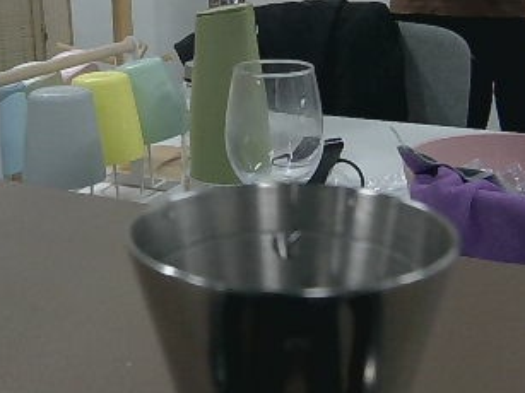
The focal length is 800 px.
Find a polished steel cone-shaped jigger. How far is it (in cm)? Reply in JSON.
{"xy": [293, 296], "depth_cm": 17.3}
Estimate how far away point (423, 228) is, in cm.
24.0
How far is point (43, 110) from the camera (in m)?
0.693
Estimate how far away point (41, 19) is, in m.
2.031
